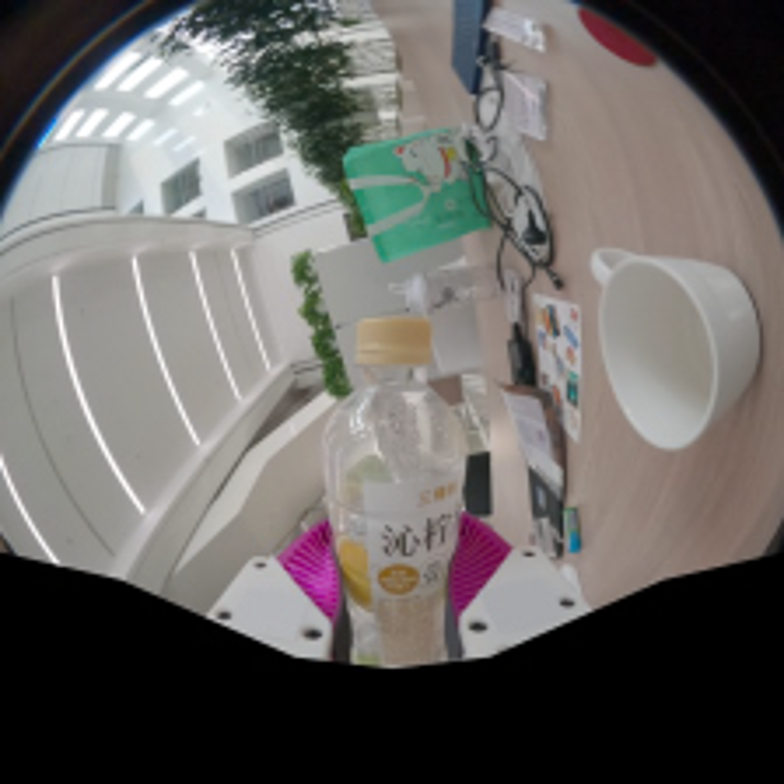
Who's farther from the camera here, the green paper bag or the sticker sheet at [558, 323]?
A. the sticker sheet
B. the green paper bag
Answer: B. the green paper bag
